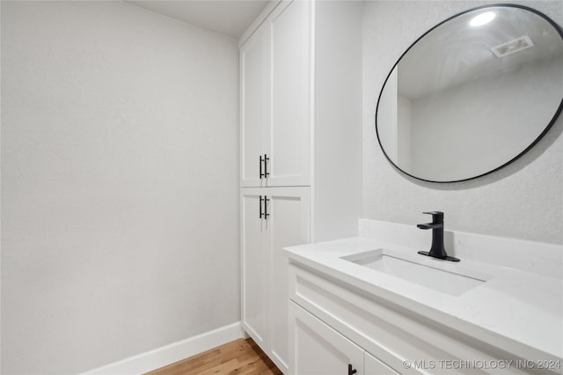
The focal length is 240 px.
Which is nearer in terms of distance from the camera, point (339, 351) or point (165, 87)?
point (339, 351)

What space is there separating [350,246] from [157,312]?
1427 millimetres

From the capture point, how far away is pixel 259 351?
5.92 feet

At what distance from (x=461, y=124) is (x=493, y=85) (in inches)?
6.4

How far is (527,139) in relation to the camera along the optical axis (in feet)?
2.77

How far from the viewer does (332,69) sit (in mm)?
1298

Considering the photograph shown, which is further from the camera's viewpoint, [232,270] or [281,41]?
[232,270]

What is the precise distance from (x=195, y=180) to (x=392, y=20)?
1601 mm

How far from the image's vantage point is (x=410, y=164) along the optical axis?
1190 millimetres

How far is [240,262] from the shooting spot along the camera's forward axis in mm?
2002

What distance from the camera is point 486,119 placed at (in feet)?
3.11

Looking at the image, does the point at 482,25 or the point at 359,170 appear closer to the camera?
the point at 482,25

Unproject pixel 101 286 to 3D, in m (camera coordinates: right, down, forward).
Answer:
(-1.14, 0.62, 1.53)

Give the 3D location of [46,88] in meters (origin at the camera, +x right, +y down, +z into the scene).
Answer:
(-1.36, -0.57, 1.39)

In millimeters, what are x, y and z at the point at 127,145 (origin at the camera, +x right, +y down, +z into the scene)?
(-1026, -278, 1605)

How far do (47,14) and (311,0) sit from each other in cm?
151

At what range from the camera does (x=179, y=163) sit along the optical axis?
5.84ft

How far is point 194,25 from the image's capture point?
6.01 feet

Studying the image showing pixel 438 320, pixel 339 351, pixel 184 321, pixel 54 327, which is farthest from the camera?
pixel 184 321

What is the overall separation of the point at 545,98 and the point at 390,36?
2.52 ft

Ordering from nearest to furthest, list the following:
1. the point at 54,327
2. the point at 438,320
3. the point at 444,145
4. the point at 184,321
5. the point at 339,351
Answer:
the point at 438,320 → the point at 339,351 → the point at 444,145 → the point at 54,327 → the point at 184,321

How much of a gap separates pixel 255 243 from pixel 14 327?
54.7 inches

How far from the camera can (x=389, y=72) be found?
1.28 metres
